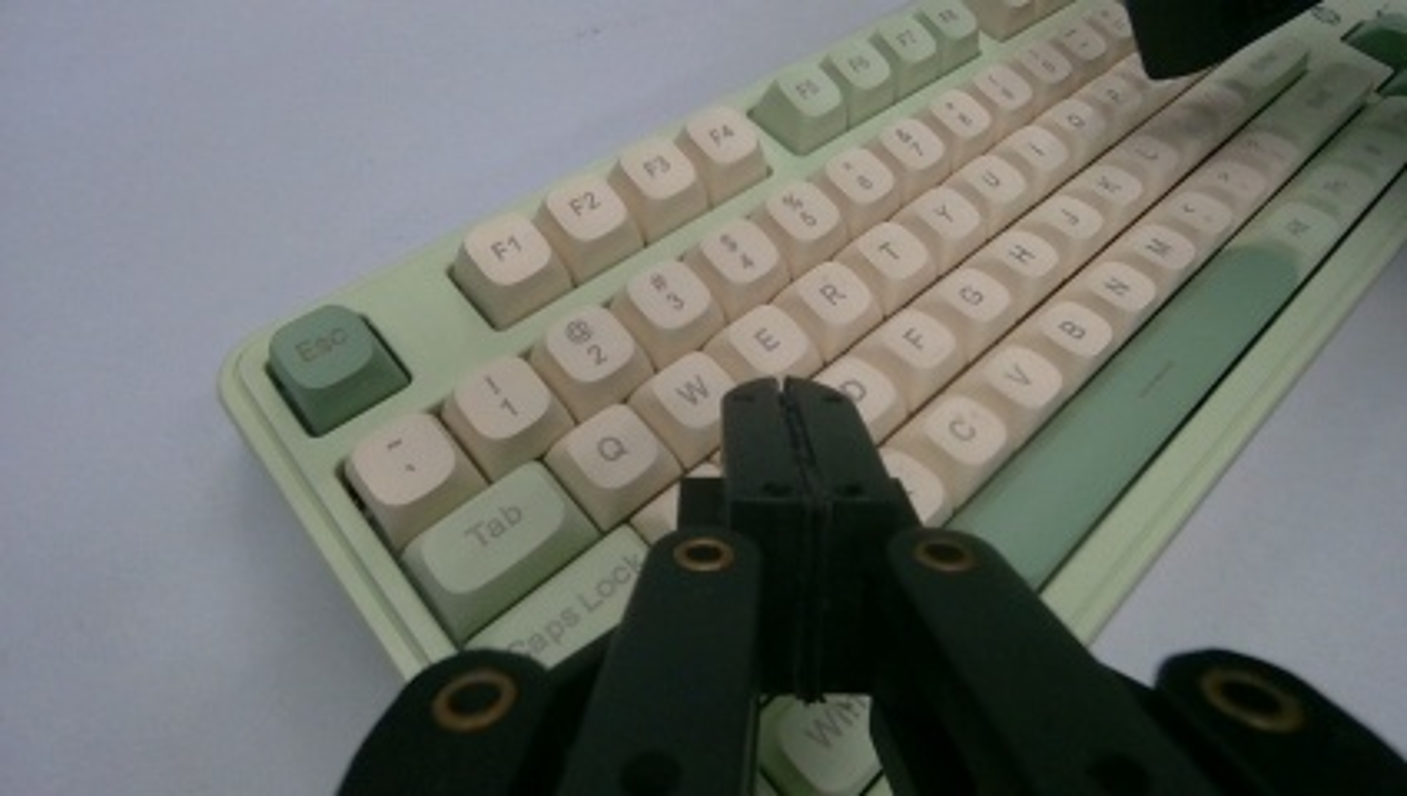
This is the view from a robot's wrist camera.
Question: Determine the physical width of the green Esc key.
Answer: Roughly 0.7 inches

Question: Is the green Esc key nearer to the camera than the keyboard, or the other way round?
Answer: The green Esc key

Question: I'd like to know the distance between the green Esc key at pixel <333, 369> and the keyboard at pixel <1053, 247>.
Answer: Roughly 5.9 inches

